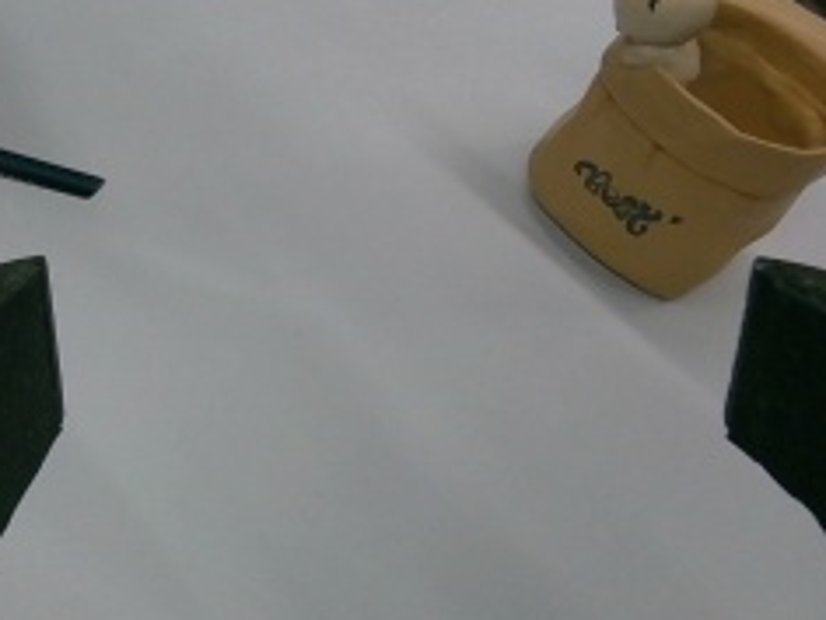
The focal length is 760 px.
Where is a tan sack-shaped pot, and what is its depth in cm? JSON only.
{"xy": [673, 162], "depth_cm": 23.1}
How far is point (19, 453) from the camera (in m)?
0.082
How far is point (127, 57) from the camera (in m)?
0.314
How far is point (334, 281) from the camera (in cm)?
25.5
